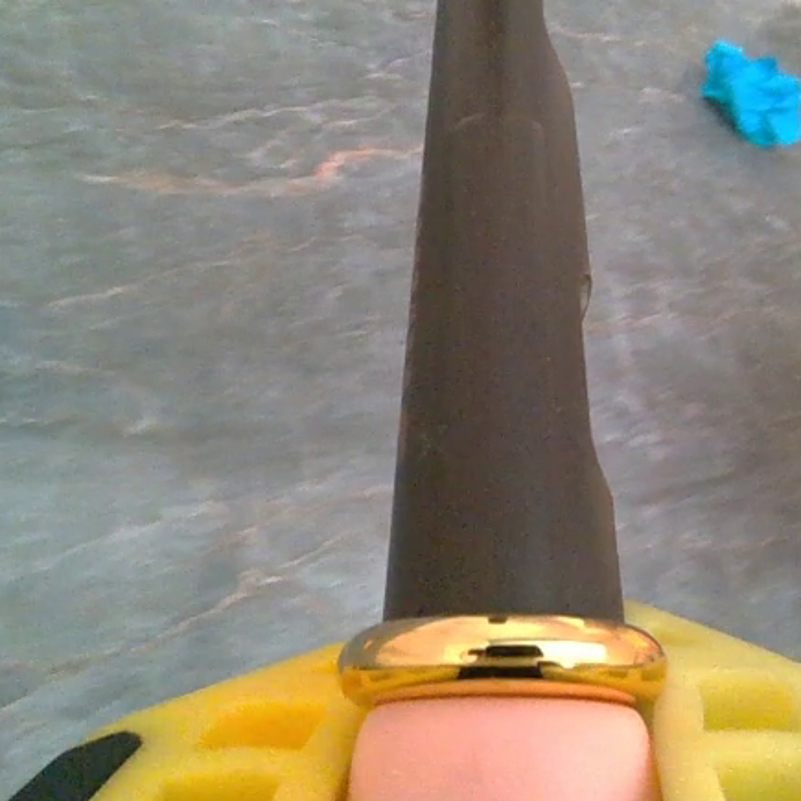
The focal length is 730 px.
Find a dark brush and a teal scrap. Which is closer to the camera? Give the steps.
Dark brush: pixel (499, 302), depth ~ 7.7 cm
Teal scrap: pixel (755, 94), depth ~ 44.9 cm
Compare the depths: 7.7 < 44.9
Answer: dark brush
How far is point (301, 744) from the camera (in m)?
0.07
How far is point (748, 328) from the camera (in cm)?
40.3
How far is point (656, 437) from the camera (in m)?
0.35
